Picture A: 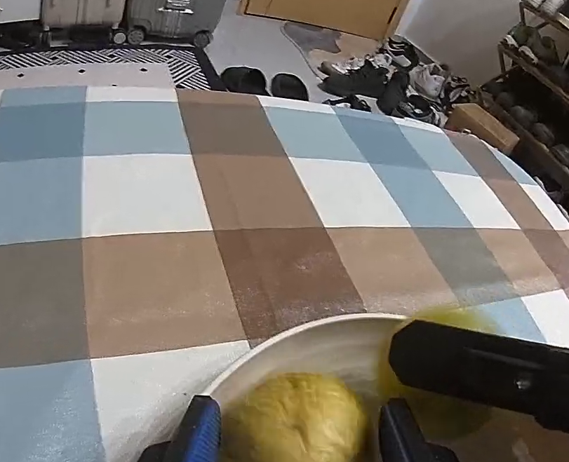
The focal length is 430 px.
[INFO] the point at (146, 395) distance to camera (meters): 0.2
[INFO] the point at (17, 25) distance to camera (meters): 1.6
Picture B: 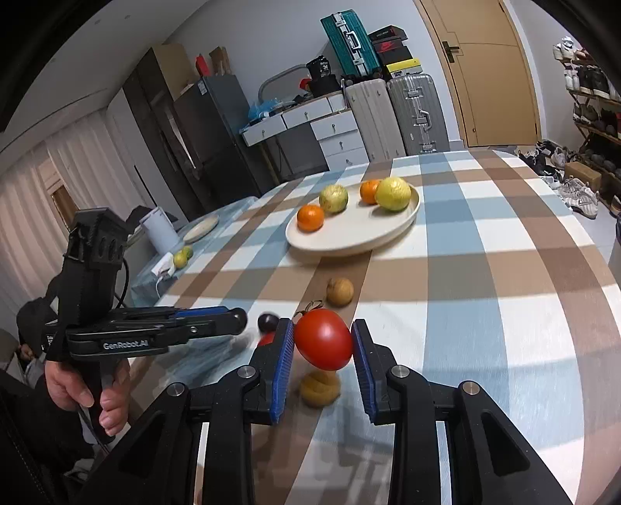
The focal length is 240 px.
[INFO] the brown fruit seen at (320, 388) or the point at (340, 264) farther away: point at (340, 264)
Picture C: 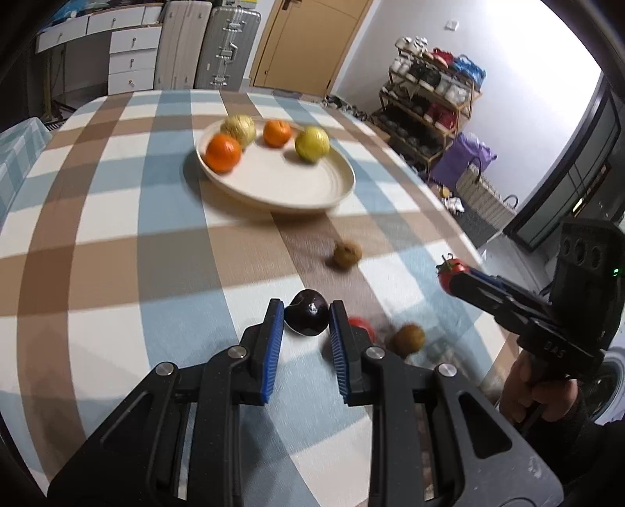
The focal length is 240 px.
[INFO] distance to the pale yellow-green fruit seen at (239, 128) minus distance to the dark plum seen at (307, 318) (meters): 0.2
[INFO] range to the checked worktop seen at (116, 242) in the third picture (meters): 0.2
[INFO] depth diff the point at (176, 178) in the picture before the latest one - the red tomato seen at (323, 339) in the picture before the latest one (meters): 2.7
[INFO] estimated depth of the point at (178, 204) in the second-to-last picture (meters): 3.1
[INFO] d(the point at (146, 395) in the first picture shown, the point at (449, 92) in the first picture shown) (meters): 2.4
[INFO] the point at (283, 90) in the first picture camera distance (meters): 1.7
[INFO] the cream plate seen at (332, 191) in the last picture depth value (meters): 0.4
